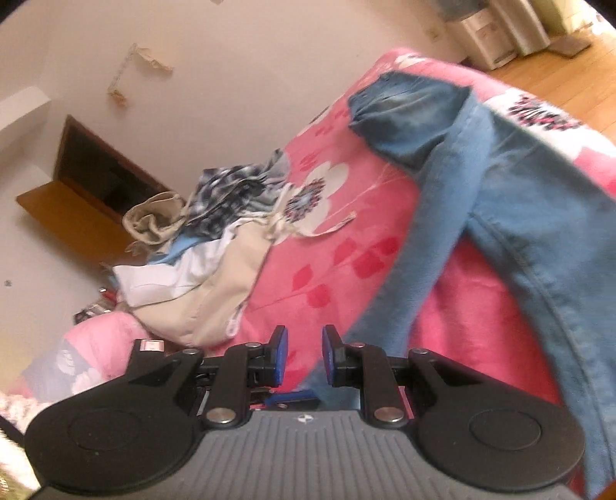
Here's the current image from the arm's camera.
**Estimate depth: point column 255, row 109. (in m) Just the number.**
1.641

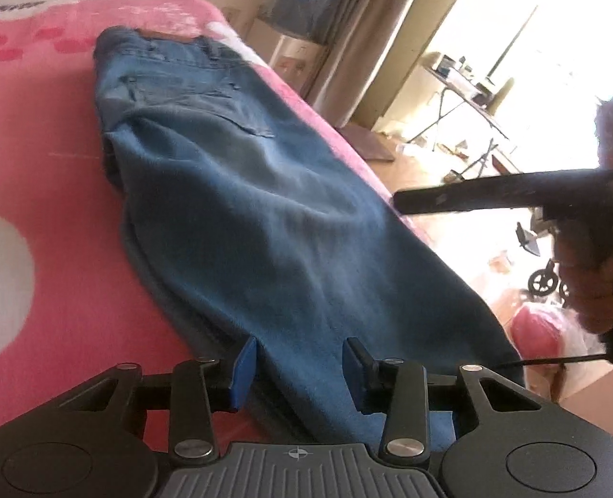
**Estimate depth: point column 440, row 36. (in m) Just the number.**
1.406

